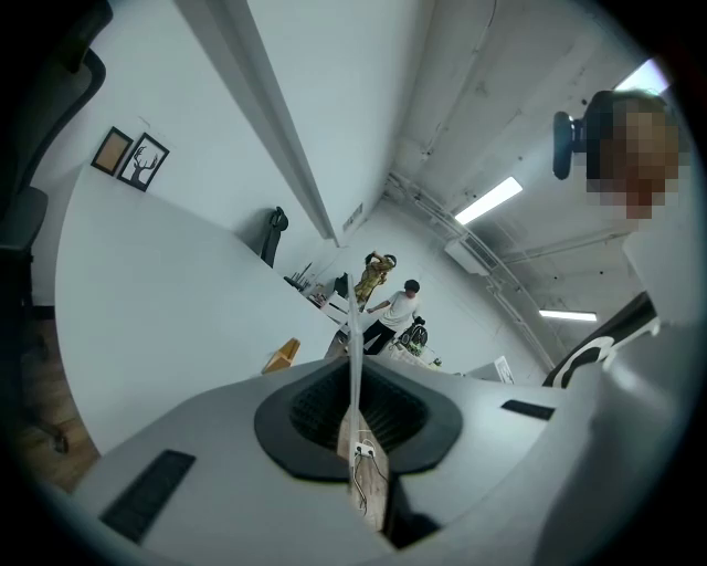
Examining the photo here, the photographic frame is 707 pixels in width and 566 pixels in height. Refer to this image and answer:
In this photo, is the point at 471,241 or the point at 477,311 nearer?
the point at 471,241

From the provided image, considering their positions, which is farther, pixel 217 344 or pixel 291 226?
pixel 291 226

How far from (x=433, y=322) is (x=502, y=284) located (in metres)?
1.634

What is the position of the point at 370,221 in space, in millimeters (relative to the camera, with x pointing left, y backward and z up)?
(-396, -3291, 1206)

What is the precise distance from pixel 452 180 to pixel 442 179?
158mm

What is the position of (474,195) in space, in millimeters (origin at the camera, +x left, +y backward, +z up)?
(-1811, -1968, 1257)

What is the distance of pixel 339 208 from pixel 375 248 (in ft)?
4.942

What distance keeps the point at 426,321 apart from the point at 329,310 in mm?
2491

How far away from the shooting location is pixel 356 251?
129.16 inches

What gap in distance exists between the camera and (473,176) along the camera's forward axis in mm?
1723

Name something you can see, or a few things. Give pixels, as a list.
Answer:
- card (355, 331)

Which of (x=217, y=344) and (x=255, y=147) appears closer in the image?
(x=217, y=344)

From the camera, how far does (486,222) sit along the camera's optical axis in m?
2.240

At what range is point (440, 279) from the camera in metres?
3.198

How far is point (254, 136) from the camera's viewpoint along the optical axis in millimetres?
659

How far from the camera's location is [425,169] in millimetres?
2154

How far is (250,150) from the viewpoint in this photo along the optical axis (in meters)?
0.706

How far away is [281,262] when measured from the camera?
6.111ft
